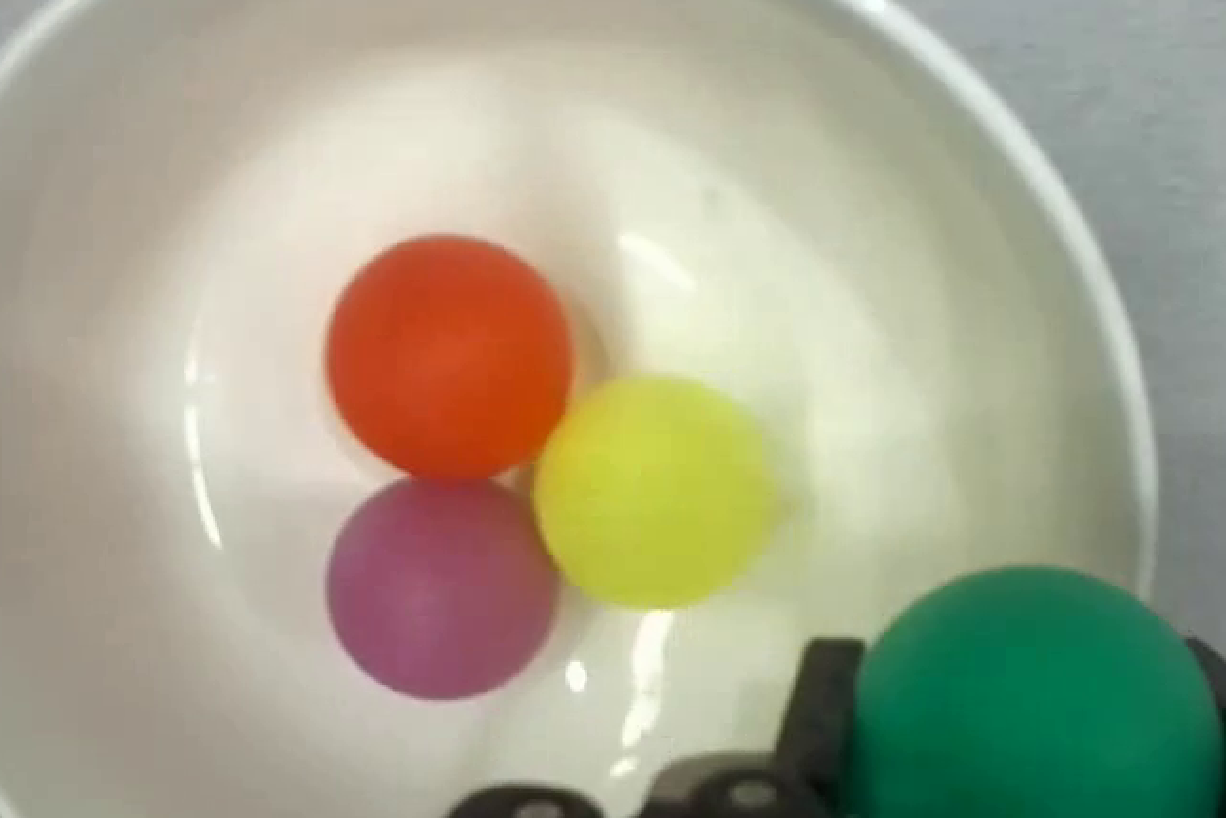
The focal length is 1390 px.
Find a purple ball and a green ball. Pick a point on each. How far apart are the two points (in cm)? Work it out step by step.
Purple ball: pixel (440, 571), depth ~ 22.8 cm
Green ball: pixel (1031, 794), depth ~ 14.9 cm
Gap across the image ~ 8.3 cm
Depth gap = 22.8 - 14.9 = 7.9 cm
Straight-line distance = sqrt(gap across the image**2 + depth gap**2) = sqrt(8.3**2 + 7.9**2) = 11.5 cm
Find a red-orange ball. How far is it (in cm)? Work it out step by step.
Location: (449, 333)
Opposite edges: (325, 357), (571, 357)
Apparent span = 571 - 325 = 246 px
Real span ~ 3.6 cm
Distance from the camera = focal length * real span / apparent span = 1390 * 3.6 / 246 = 20.3 cm
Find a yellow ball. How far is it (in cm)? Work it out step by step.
Location: (651, 495)
Opposite edges: (533, 491), (774, 491)
Apparent span = 774 - 533 = 241 px
Real span ~ 3.8 cm
Distance from the camera = focal length * real span / apparent span = 1390 * 3.8 / 241 = 21.9 cm
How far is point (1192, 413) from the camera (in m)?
0.26
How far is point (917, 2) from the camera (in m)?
0.23
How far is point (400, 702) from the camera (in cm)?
26.2
